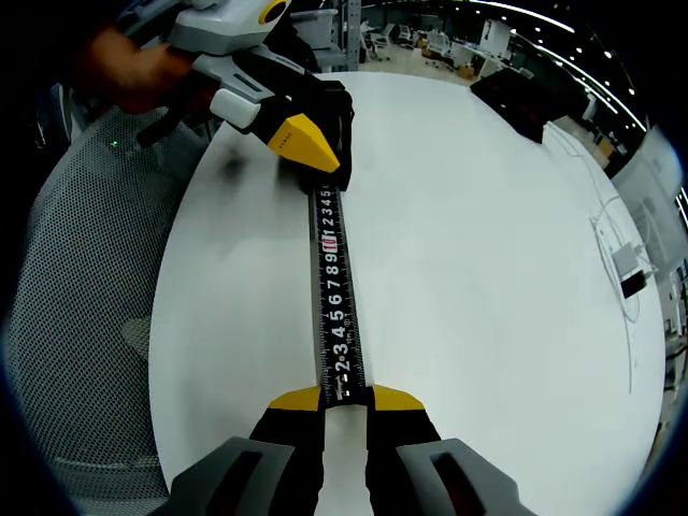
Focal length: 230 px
Question: Looking at the tape measure, how wide is it? In centimeters, please.
Answer: 2.3 cm.

